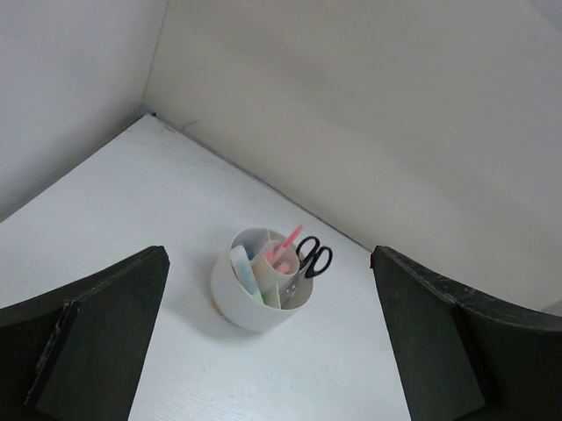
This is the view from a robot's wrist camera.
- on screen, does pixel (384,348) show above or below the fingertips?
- In the image, pixel (384,348) is below the fingertips.
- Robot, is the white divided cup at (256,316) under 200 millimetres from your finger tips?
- nope
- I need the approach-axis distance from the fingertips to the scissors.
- The scissors: 192 millimetres.
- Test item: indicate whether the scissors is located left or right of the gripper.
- Right, I think.
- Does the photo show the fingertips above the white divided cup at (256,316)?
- Yep.
